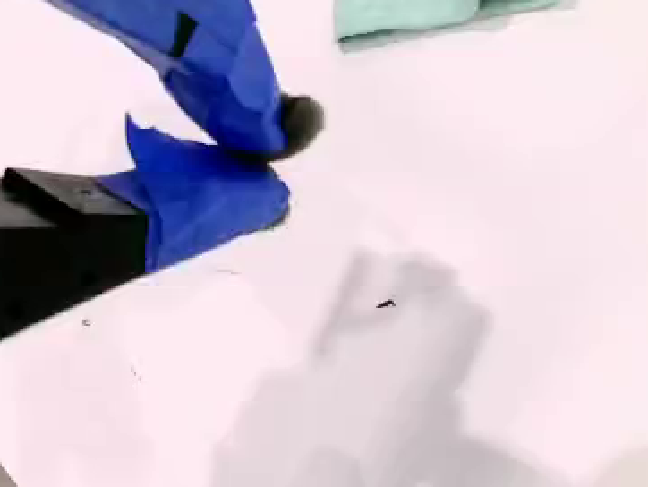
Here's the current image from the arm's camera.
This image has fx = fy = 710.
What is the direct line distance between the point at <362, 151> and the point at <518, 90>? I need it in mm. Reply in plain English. The Euclidean distance from the point at <362, 151> to the point at <518, 90> measures 44 millimetres.
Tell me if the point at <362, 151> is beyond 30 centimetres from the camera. Nope.
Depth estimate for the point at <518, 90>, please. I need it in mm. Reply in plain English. Measured from the camera, the point at <518, 90> is 167 millimetres away.
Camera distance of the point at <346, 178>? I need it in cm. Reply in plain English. The range from the camera to the point at <346, 178> is 19.2 centimetres.
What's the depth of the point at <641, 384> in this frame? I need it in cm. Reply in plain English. The camera is separated from the point at <641, 384> by 14.7 centimetres.
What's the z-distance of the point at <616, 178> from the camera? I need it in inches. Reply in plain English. From the viewpoint of this photo, the point at <616, 178> is 6.0 inches away.
